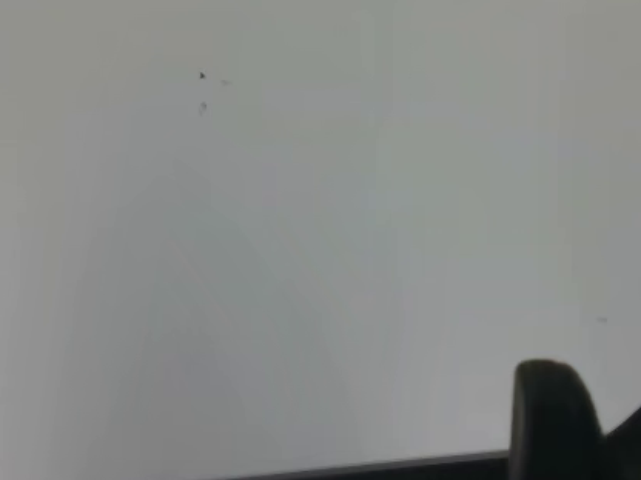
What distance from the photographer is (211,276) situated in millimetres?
510

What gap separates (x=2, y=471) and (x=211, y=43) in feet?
0.875

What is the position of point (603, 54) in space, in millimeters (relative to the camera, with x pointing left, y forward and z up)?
(-171, 564, 113)

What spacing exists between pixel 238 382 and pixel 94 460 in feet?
0.253

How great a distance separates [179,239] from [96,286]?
5.0 centimetres

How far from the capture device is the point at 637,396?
0.477m

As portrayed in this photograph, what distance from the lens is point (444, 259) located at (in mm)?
511

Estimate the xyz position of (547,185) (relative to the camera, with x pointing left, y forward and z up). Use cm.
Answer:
(-12.9, 52.8, 3.1)

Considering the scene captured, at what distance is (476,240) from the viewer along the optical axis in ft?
1.690

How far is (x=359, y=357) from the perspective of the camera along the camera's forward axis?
48.9cm

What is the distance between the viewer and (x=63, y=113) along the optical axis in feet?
1.815

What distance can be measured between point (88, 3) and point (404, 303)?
0.272 metres

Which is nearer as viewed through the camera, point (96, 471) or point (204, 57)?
point (96, 471)

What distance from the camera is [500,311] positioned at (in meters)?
0.498

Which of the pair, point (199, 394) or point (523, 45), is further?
point (523, 45)

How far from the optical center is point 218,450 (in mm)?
472

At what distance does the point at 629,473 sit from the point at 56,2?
3.842 feet

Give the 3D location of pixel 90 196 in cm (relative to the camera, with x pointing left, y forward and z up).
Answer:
(12.7, 53.1, 2.5)

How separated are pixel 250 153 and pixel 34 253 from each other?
0.420ft

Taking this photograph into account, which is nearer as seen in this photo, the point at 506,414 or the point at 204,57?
the point at 506,414

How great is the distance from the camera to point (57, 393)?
485mm
